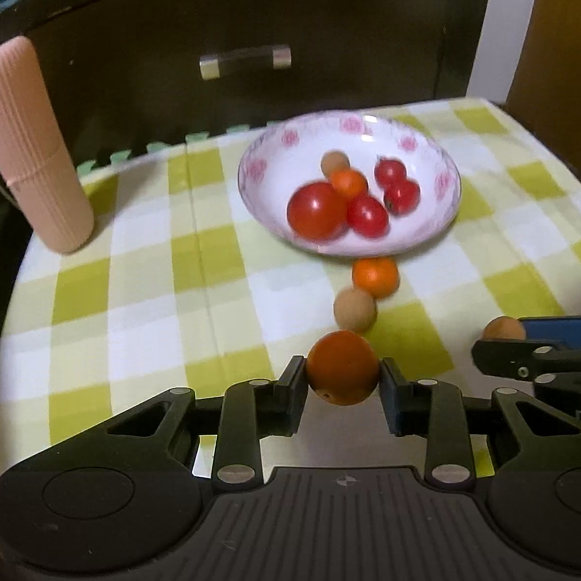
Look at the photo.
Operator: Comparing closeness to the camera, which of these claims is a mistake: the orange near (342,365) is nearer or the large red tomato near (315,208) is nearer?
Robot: the large red tomato is nearer
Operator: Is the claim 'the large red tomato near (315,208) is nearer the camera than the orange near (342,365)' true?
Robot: no
